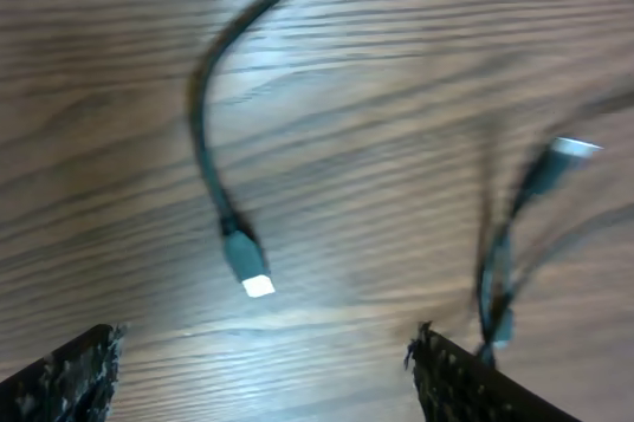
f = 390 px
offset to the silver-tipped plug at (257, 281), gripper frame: left: 0.7 cm, then down: 4.3 cm, then forward: 8.7 cm
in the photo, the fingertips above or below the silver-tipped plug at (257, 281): below
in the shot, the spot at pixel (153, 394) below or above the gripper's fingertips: below
